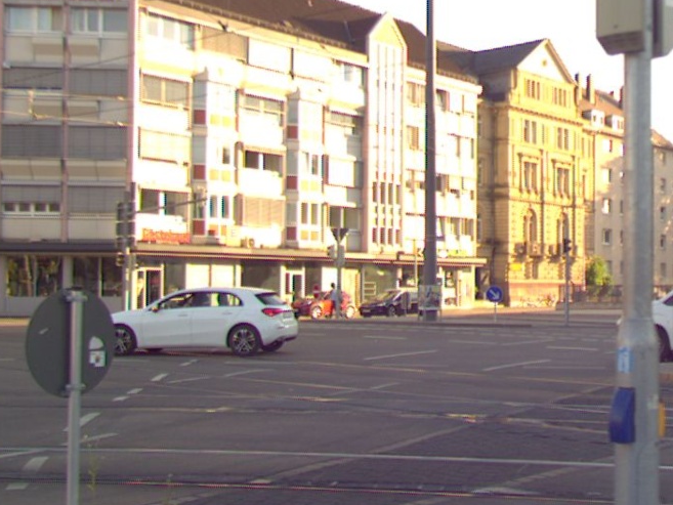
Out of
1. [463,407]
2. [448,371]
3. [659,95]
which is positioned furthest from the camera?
[448,371]

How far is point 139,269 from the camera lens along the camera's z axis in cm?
5649

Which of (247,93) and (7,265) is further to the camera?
(247,93)

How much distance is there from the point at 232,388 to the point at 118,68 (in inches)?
1682

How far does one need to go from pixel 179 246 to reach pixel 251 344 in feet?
116

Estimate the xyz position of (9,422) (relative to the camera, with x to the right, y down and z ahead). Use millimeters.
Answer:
(-3446, 1785, 11808)

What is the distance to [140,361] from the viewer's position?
2213 cm

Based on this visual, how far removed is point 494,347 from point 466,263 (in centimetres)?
4888

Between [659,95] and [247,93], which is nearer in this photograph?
[659,95]

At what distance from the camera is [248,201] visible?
6080 centimetres

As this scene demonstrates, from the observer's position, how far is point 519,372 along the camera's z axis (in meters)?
18.1

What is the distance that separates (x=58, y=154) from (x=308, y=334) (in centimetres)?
3712

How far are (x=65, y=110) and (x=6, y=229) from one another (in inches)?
262

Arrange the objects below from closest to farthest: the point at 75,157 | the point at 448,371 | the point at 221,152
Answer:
the point at 448,371 < the point at 75,157 < the point at 221,152

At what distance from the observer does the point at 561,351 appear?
24637mm

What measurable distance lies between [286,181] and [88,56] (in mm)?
13516

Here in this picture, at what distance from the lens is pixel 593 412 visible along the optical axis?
12.2m

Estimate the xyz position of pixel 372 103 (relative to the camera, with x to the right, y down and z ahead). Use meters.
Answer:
(2.48, -9.52, 67.78)

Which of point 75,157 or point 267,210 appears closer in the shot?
point 75,157

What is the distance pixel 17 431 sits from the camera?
11.0 meters

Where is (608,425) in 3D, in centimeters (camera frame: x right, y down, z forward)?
(303, 188, 1108)

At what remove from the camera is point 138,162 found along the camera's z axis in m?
56.3

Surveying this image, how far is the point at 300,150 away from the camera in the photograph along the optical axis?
208 ft
